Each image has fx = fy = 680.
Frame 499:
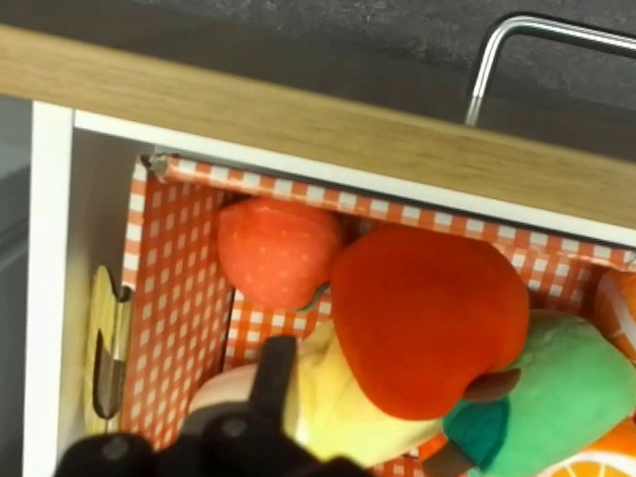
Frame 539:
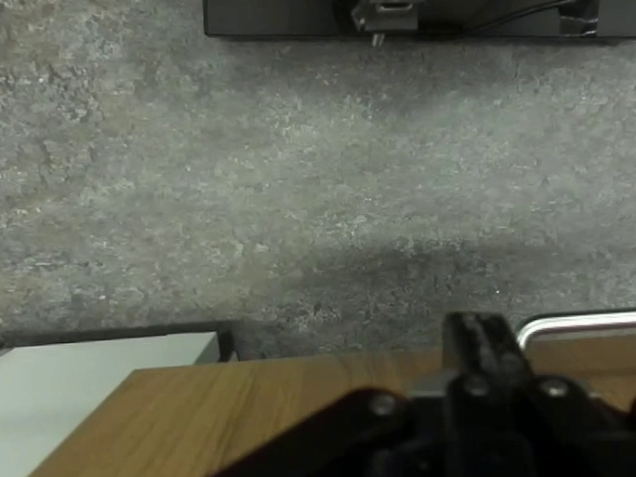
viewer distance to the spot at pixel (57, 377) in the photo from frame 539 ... 0.814 m
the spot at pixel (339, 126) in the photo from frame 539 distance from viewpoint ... 1.011 m
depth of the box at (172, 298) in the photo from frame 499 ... 0.269 m
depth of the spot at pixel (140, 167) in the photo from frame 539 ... 1.048 m
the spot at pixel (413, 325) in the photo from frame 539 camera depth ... 1.040 m
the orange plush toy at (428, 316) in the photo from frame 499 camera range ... 0.243 m
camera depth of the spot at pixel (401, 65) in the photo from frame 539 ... 0.993 m
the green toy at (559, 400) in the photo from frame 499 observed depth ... 0.267 m
